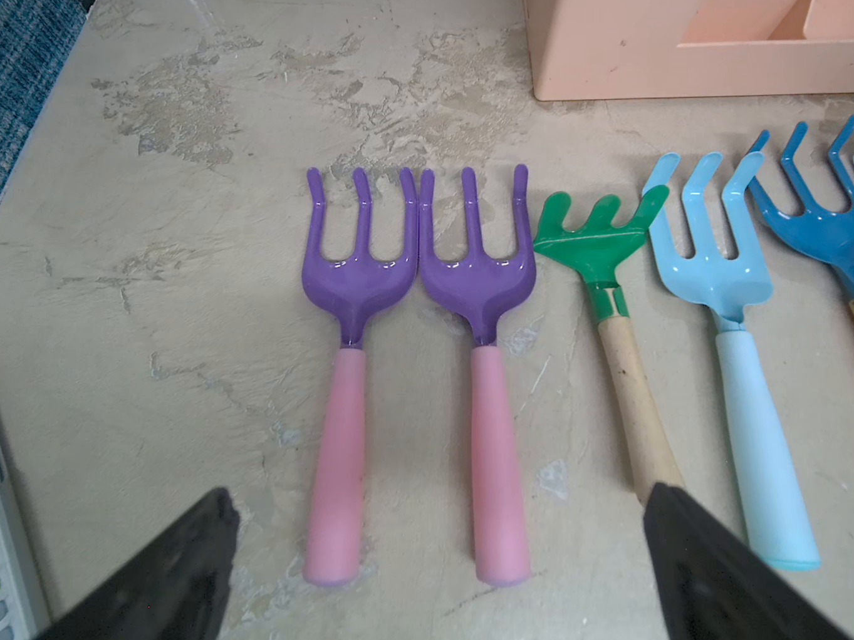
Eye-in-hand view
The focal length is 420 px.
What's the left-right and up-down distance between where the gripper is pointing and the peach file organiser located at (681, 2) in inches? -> right: 5.2 and up: 4.3
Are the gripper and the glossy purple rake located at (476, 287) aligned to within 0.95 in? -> No
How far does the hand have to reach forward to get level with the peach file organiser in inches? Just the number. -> 8.4
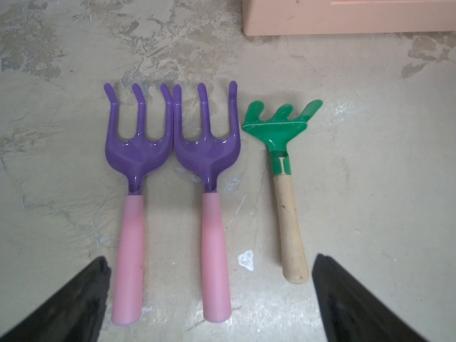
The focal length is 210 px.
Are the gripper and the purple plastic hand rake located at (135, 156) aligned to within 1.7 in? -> No
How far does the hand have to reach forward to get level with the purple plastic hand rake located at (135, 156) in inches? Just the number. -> 5.1
